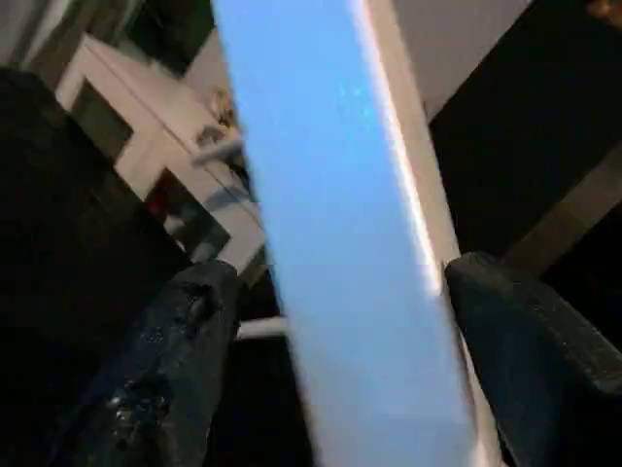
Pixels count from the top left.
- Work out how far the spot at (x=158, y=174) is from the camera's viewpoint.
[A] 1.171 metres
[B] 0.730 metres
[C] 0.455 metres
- B
